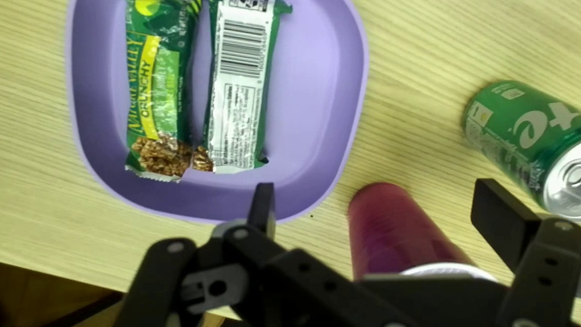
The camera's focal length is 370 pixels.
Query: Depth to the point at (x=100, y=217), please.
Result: 31.0 cm
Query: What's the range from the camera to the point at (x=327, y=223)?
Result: 32.2 cm
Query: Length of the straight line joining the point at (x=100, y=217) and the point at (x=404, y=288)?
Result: 28.7 cm
